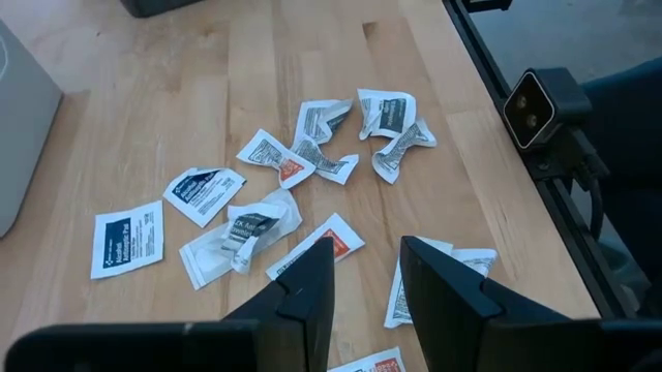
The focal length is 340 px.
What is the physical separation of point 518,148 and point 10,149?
0.394 m

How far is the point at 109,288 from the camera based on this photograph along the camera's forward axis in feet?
0.749

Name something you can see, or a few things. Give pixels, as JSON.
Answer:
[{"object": "packet", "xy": [306, 243]}]

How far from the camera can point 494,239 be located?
223 mm

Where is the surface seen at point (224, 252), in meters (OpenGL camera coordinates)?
(-0.076, -0.044, -0.233)

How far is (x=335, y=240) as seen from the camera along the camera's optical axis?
0.231 m

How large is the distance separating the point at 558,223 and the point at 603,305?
0.054 m

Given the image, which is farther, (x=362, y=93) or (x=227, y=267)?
(x=362, y=93)

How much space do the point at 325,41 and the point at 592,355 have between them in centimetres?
35.0

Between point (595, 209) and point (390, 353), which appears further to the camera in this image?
point (595, 209)

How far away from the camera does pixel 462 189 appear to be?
0.244m

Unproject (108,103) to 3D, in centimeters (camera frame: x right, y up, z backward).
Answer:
(-21.8, 8.2, -32.0)

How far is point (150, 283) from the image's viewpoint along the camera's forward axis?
227 mm

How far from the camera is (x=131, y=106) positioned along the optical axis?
31.6 centimetres

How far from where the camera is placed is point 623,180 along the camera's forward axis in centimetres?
46.1

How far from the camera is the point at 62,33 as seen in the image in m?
0.383

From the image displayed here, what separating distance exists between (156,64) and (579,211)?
39.8 centimetres
